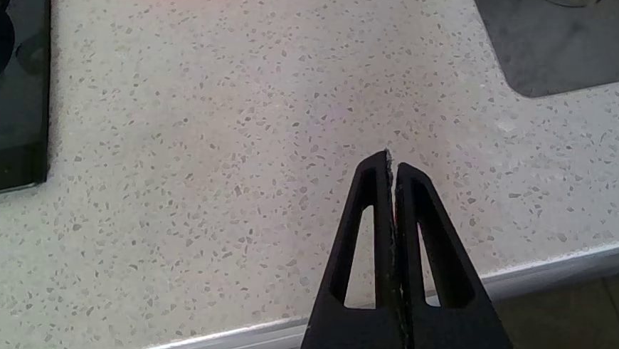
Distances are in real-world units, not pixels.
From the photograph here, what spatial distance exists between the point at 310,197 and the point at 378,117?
69mm

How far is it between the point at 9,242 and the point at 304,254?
174mm

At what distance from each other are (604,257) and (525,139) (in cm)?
8.5

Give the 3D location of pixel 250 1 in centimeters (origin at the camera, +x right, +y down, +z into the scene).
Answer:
(-4.2, -12.4, 34.0)

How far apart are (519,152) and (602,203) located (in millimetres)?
56

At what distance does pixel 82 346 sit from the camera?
0.253 metres

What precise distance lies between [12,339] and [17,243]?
55 mm

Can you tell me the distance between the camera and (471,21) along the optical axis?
0.317 metres

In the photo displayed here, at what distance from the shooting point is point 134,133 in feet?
0.999

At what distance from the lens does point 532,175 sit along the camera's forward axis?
0.889 ft

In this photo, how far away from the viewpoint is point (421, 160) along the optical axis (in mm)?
278

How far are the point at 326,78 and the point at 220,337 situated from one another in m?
0.173

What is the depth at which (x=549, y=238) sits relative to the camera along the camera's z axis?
25.5 cm

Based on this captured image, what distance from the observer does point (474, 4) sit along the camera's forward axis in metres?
0.323

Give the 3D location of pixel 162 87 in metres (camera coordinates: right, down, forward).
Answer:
(-0.097, -0.057, 0.317)

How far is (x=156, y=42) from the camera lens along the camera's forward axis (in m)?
0.334

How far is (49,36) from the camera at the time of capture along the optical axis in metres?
0.344

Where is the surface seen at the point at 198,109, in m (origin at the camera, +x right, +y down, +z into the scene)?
(-0.072, -0.042, 0.308)
